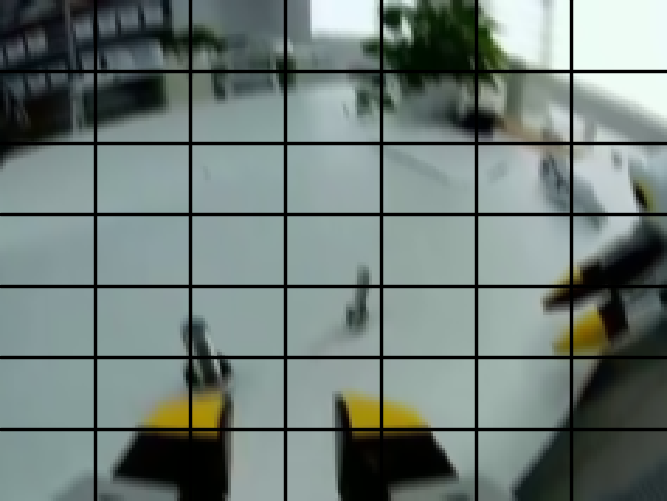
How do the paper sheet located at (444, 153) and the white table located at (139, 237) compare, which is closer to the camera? the white table
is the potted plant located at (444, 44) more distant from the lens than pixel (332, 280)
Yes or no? yes
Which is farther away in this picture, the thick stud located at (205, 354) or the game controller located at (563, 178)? the game controller
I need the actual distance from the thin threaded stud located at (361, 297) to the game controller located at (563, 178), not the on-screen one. roughly 0.496 metres
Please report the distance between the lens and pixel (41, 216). roughly 0.430 metres
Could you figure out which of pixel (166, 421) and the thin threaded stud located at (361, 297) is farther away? the thin threaded stud located at (361, 297)
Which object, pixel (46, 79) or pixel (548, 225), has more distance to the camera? pixel (46, 79)
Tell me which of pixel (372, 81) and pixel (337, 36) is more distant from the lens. pixel (337, 36)
